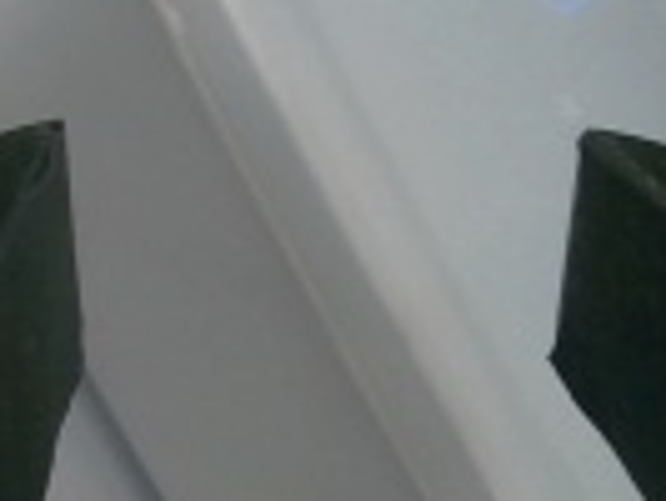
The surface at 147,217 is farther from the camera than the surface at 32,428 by 43 millimeters.
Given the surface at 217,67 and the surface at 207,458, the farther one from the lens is the surface at 207,458.
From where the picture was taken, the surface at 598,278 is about 103 millimeters away.
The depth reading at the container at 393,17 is 125 millimeters.
